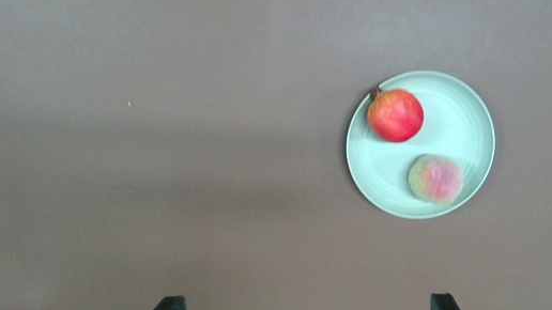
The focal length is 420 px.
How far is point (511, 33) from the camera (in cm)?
61.5
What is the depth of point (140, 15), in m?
0.608
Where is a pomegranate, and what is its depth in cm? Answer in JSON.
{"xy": [394, 112], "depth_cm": 56.7}
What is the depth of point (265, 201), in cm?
66.2
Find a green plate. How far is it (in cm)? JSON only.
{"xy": [458, 133], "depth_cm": 63.6}
